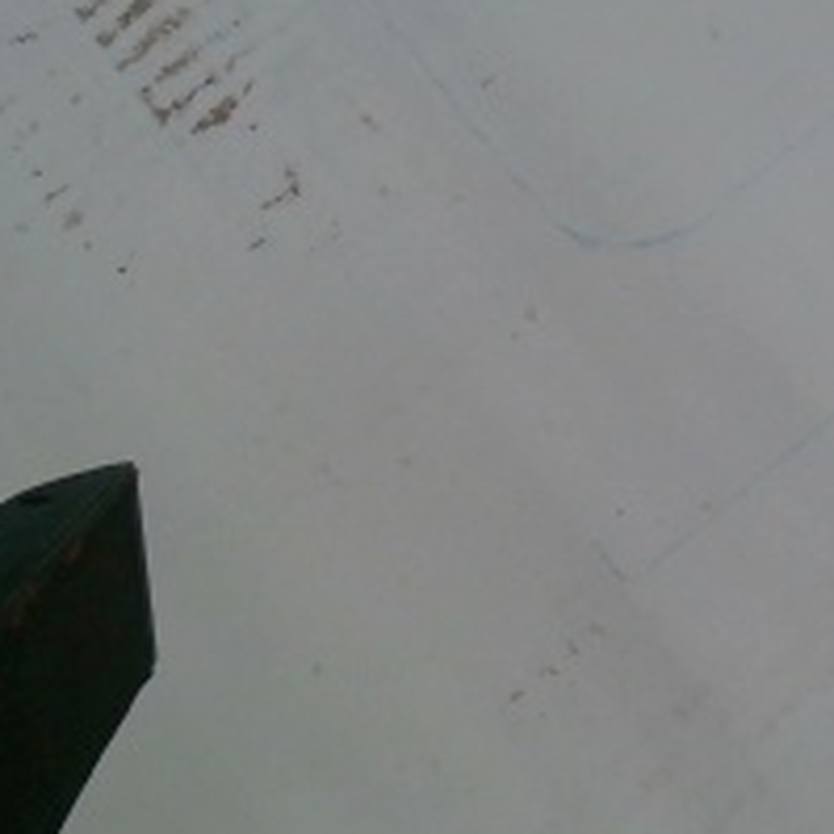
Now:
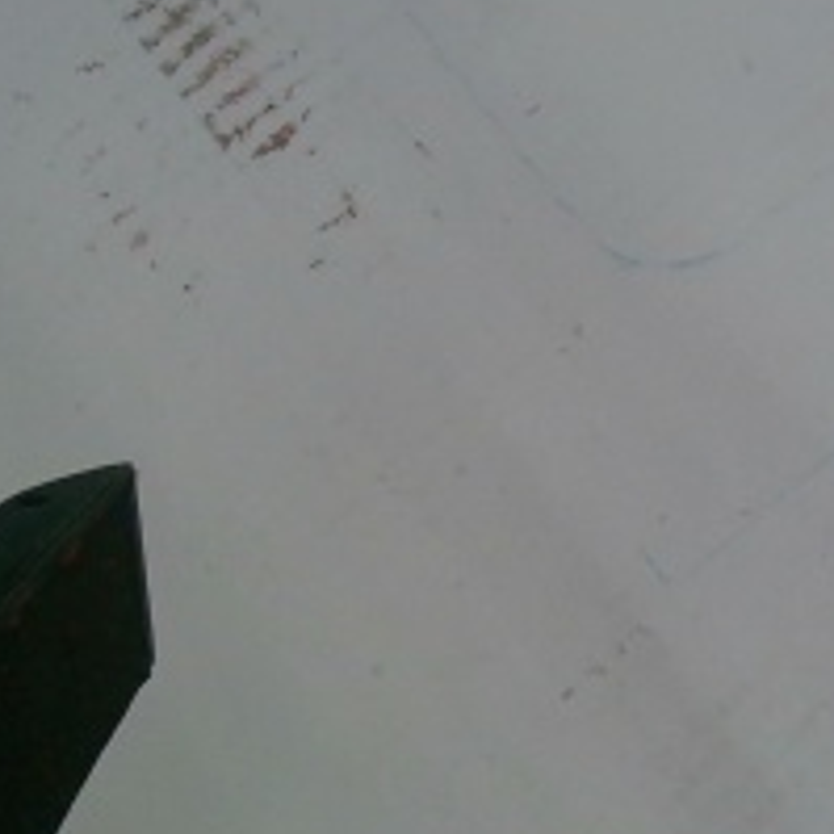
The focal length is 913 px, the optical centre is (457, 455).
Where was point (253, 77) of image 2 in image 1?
[193, 48]
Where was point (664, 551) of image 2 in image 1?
[621, 546]
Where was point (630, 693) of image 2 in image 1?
[584, 695]
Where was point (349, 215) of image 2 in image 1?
[293, 193]
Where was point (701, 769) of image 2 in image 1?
[658, 774]
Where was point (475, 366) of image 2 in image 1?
[424, 352]
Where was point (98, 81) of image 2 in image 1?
[31, 53]
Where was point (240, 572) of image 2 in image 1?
[176, 567]
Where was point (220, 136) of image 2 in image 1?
[157, 110]
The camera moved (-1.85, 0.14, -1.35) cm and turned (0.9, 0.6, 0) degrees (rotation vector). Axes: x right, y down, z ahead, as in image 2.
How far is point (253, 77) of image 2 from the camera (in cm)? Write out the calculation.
Match in image 1: (193, 48)
Lens distortion: small
With the camera's turn undone = (193, 48) rotated by (-0.9, -0.6, 0) degrees = (184, 64)
Disparity in x = 184 - 253 = -69 px
Pixels from centre = 184 - 457 = -273 px
Depth = (focal length * move right - pixels from centre * move ahead) / disparity = (913 * (-1.85) - (-273) * (-1.35)) / (-69) = (-1689.05 - 368.55) / (-69) = -2057.6 / (-69) = 29.8 cm
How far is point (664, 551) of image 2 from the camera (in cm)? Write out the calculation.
Match in image 1: (621, 546)
Lens distortion: small
With the camera's turn undone = (621, 546) rotated by (-0.9, -0.6, 0) degrees = (611, 560)
Disparity in x = 611 - 664 = -53 px
Pixels from centre = 611 - 457 = 154 px
Depth = (focal length * move right - pixels from centre * move ahead) / disparity = (913 * (-1.85) - 154 * (-1.35)) / (-53) = (-1689.05 - (-207.9)) / (-53) = -1481.15 / (-53) = 27.9 cm
